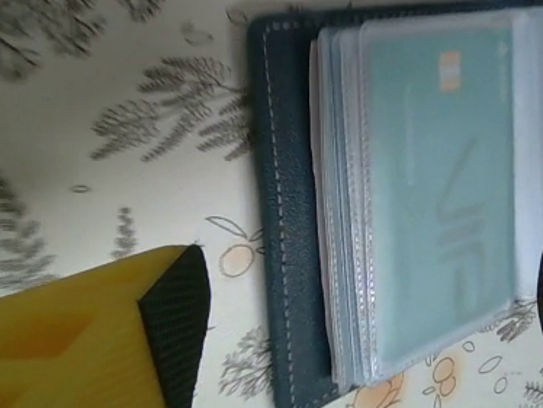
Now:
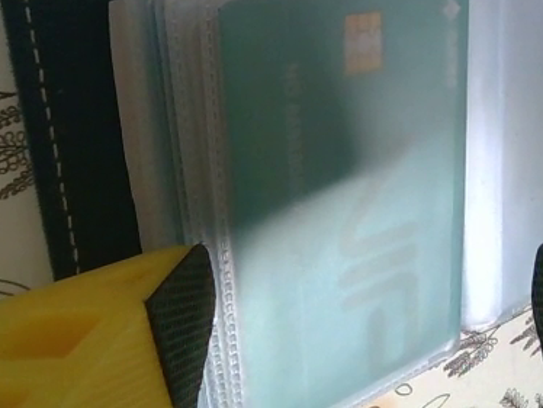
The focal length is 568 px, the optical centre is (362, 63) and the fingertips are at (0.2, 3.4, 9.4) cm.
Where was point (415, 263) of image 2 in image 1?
[483, 235]
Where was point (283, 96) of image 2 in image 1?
[404, 105]
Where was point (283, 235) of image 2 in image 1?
[402, 202]
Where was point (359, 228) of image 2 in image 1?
[447, 202]
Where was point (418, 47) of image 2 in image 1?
[482, 71]
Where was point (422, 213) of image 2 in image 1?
[487, 196]
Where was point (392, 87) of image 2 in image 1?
[467, 102]
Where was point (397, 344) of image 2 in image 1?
[472, 299]
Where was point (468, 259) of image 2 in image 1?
[517, 236]
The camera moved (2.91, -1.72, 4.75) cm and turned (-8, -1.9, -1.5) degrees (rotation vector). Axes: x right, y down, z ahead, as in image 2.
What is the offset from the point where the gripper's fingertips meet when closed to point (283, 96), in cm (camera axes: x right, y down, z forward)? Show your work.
Match in image 1: (404, 105)
Lens distortion: small
Corrected for the turn = (404, 105) rotated by (8, 1.9, 1.5) degrees = (423, 27)
Shift in x = 423 - 283 = 140 px
Pixels from centre = 423 - 362 = 61 px
Depth = (focal length * move right - pixels from centre * move ahead) / shift = (568 * 2.91 - 61 * 4.75) / 140 = (1652.88 - 289.75) / 140 = 1363.13 / 140 = 9.7 cm
Right of the camera = (x - centre x) * depth / focal length = (283 - 362) * 9.7 / 568 = -1.3 cm
Down from the camera = (y - centre y) * depth / focal length = (96 - 63) * 9.7 / 568 = 0.6 cm
Offset = (right, down, depth) - fingertips = (-1.3, 0.6, 9.7) - (0.2, 3.4, 9.4) = (-1.5, -2.8, 0.3) cm
Between the fingers? no
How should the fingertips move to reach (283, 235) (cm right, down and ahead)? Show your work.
Match in image 1: (402, 202)
Lens distortion: small
Corrected for the turn = (402, 202) rotated by (8, 1.9, 1.5) degrees = (417, 122)
Shift in x = 417 - 283 = 134 px
Pixels from centre = 417 - 362 = 55 px
Depth = (focal length * move right - pixels from centre * move ahead) / shift = (568 * 2.91 - 55 * 4.75) / 134 = (1652.88 - 261.25) / 134 = 1391.63 / 134 = 10.4 cm
Right of the camera = (x - centre x) * depth / focal length = (283 - 362) * 10.4 / 568 = -1.4 cm
Down from the camera = (y - centre y) * depth / focal length = (235 - 63) * 10.4 / 568 = 3.1 cm
Offset = (right, down, depth) - fingertips = (-1.4, 3.1, 10.4) - (0.2, 3.4, 9.4) = (-1.6, -0.3, 1.0) cm
Between the fingers? maybe
